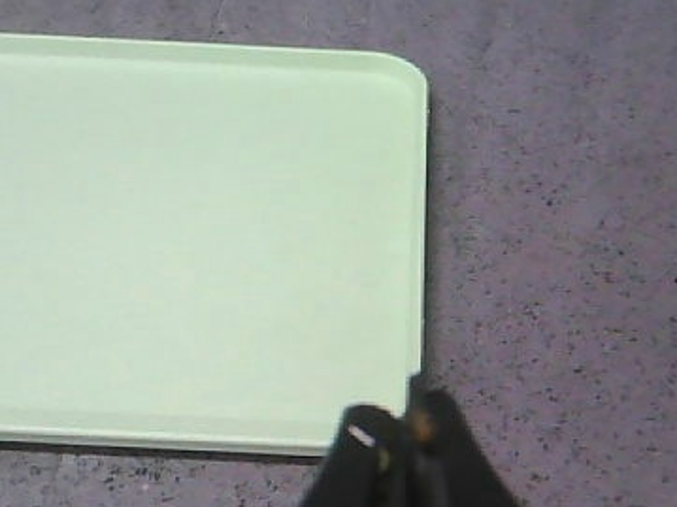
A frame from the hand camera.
nearer item, point (0, 2) vs point (153, 108) ... Point (153, 108).
depth of point (223, 221) ... 414mm.
proximity winner point (297, 168) vs point (276, 377) ... Point (276, 377).
point (610, 159) ↔ point (297, 168) distance ... 153mm.
point (610, 159) depth ... 449mm.
distance point (153, 108) to point (0, 2) ... 161mm.
camera depth of point (91, 46) ... 509mm.
